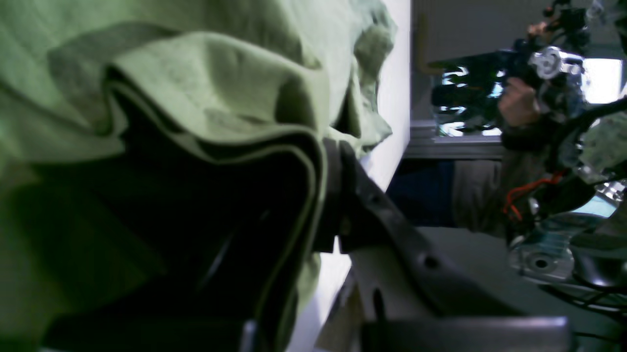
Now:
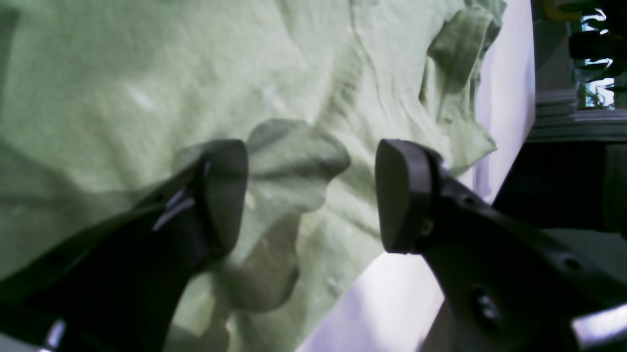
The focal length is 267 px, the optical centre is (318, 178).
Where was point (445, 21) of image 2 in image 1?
[359, 33]
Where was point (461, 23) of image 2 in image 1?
[370, 37]
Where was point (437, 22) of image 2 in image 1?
[354, 31]
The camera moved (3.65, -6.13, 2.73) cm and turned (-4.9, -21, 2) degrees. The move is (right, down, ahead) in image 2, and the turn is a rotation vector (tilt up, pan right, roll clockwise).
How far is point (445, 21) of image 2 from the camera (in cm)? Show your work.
In image 1: (359, 33)
Lens distortion: small
Corrected for the turn = (359, 33) rotated by (4.9, 21, -2) degrees = (470, -25)
Shift in y = -25 - 21 = -46 px
Pixels from centre = -25 - 178 = -203 px
Depth = (focal length · move down - pixels from centre · move ahead) / shift = (267 · (-6.13) - (-203) · 2.73) / (-46) = (-1636.71 - (-554.19)) / (-46) = -1082.52 / (-46) = 23.5 cm
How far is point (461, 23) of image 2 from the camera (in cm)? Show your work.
In image 1: (370, 37)
Lens distortion: small
Corrected for the turn = (370, 37) rotated by (4.9, 21, -2) degrees = (485, -24)
Shift in y = -24 - 23 = -47 px
Pixels from centre = -24 - 178 = -202 px
Depth = (focal length · move down - pixels from centre · move ahead) / shift = (267 · (-6.13) - (-202) · 2.73) / (-47) = (-1636.71 - (-551.46)) / (-47) = -1085.25 / (-47) = 23.1 cm
